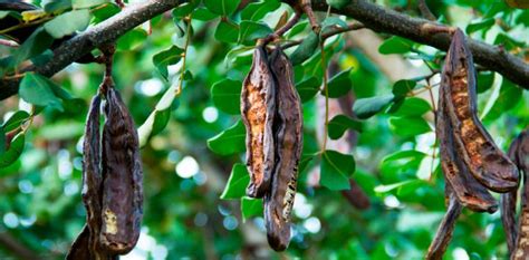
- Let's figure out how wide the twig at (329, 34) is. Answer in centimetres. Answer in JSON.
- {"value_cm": 0.4}
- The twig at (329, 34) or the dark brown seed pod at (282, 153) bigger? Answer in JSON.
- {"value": "dark brown seed pod"}
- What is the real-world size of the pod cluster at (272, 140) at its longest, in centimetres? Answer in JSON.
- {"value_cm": 14.2}
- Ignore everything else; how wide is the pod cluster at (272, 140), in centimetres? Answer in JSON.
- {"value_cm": 3.9}
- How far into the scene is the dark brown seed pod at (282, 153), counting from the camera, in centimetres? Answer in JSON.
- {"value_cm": 106.0}
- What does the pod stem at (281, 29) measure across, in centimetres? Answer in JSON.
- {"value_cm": 0.5}
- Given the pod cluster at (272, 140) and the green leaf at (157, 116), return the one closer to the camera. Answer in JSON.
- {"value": "pod cluster"}
